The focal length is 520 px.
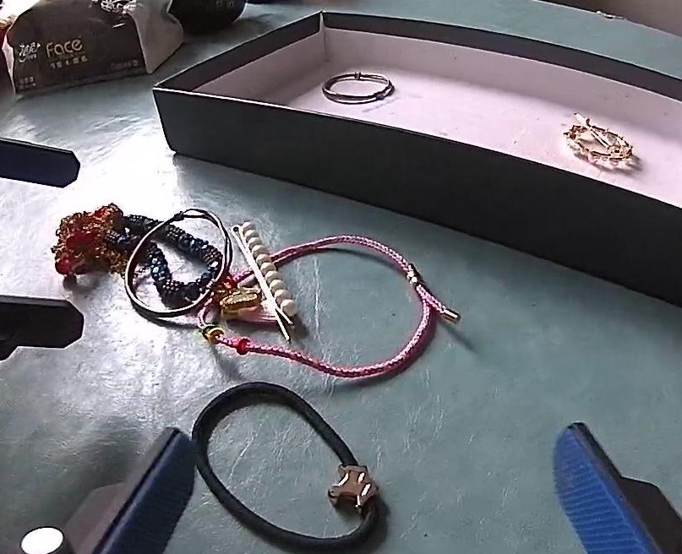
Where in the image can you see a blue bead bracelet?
(178, 265)

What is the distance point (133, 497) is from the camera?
82mm

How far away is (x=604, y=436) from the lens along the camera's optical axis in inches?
5.42

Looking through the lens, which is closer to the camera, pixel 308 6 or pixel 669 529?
pixel 669 529

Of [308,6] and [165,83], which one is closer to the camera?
[165,83]

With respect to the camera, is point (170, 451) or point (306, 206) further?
point (306, 206)

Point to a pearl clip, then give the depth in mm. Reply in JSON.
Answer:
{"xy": [269, 269], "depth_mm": 194}

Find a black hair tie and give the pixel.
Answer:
[284,480]

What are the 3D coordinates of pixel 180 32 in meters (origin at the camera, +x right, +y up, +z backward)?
(-0.165, 0.248, -0.470)

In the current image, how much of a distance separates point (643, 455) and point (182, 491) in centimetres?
12.8

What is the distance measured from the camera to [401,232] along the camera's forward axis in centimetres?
21.7

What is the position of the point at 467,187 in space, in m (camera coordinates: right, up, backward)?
(0.049, 0.035, -0.198)

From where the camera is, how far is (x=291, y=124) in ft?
0.74

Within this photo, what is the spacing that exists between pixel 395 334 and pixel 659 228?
0.10 metres

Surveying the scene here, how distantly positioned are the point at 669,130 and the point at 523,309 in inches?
7.91

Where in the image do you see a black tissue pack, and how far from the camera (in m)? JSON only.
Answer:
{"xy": [90, 37], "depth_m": 0.382}

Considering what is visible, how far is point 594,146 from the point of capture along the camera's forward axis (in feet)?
0.86

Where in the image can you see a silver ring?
(357,88)

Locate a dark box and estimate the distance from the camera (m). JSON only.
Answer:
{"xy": [461, 185], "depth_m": 0.199}

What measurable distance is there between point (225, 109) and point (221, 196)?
43 millimetres

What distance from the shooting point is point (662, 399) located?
14.5cm

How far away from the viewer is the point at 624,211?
165mm

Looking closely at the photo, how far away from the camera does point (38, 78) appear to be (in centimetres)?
40.9
